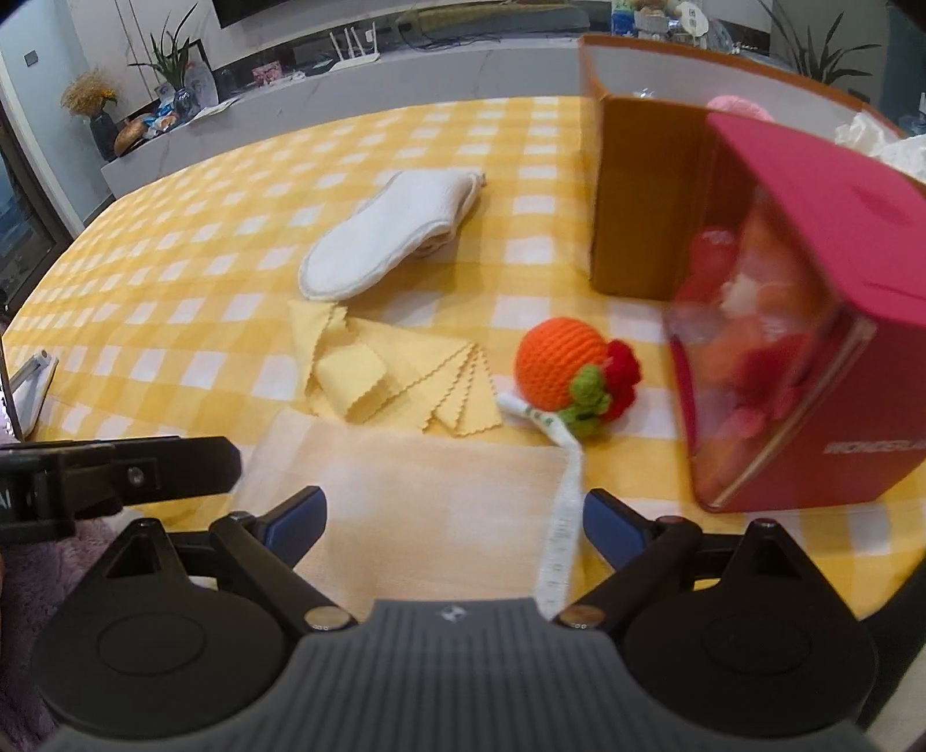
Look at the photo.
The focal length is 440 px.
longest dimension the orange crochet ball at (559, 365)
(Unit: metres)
0.040 m.
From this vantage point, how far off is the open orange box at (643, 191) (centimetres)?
Somewhere near 17.3 cm.
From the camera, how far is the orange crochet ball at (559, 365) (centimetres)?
Estimated at 16.6 cm.
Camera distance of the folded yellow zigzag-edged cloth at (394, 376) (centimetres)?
About 21.4 cm from the camera.
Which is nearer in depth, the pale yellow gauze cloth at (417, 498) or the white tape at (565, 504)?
The closer one is the white tape.
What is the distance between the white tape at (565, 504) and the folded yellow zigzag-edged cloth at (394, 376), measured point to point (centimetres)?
About 10.7 cm.
